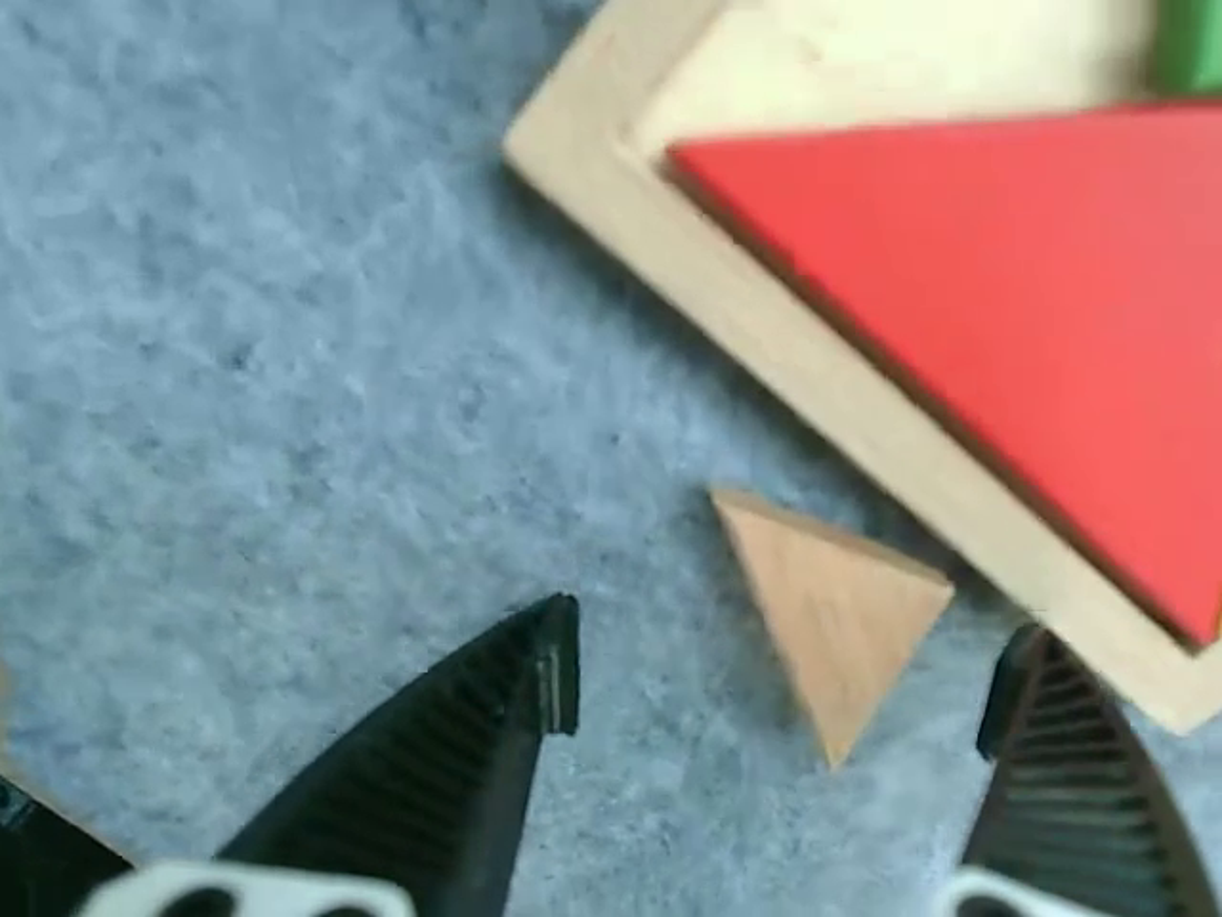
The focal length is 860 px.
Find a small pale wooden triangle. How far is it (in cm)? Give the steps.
Pixel: (831, 604)
Opposite edges: (765, 630), (922, 563)
Size in the image = √((922 - 765)² + (630 - 563)²) = 171 px
Actual size ≈ 2.2 cm
Depth = focal length × actual size / size in the image = 860 × 2.2 / 171 = 11.1 cm
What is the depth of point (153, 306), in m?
0.11
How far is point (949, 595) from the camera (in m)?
0.11
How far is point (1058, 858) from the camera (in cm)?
7.8
